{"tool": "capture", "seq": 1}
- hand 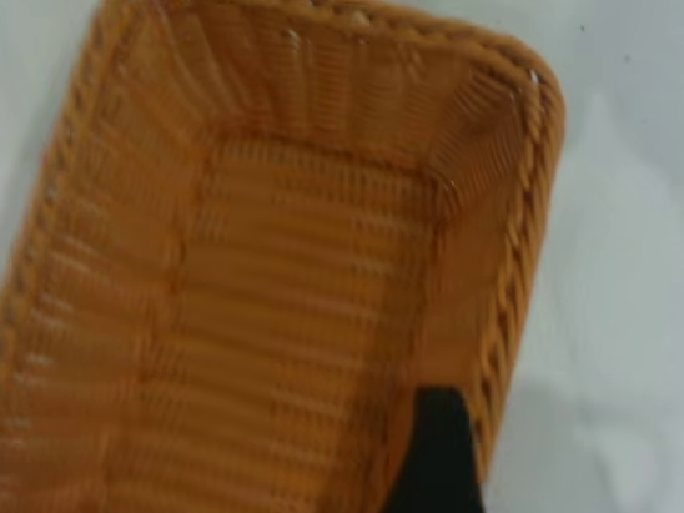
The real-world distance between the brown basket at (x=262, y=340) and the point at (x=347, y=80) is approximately 13.6 cm.
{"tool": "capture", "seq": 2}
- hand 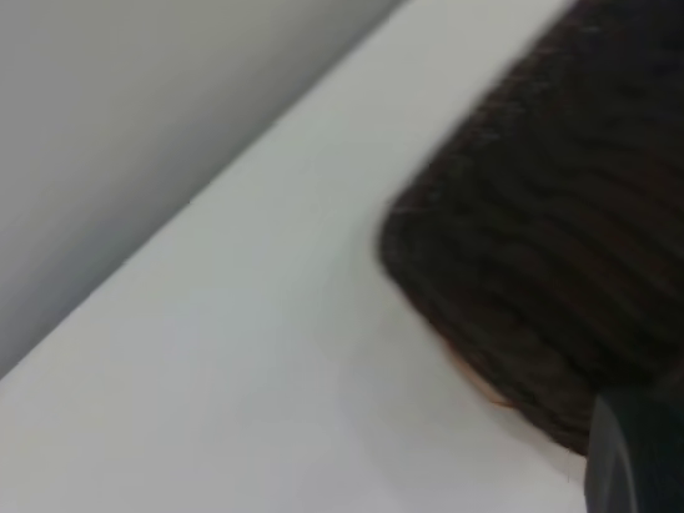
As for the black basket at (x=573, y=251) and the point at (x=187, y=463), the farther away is the point at (x=187, y=463).
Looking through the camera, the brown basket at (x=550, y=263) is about 49.5 cm away.
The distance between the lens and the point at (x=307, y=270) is 64.4 cm.
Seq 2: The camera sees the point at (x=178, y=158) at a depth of 75.8 cm.
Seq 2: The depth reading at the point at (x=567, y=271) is 48.8 cm.
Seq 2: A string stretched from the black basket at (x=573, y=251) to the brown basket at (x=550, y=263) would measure 1.7 cm.
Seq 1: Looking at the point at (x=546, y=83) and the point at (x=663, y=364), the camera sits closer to the point at (x=546, y=83).
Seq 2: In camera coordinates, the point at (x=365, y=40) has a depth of 72.6 cm.
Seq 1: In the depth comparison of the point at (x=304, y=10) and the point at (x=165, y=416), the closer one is the point at (x=304, y=10).
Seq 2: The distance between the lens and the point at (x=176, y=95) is 71.4 cm.
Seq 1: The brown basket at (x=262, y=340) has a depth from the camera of 39.0 cm.
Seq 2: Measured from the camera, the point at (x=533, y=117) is 52.0 cm away.
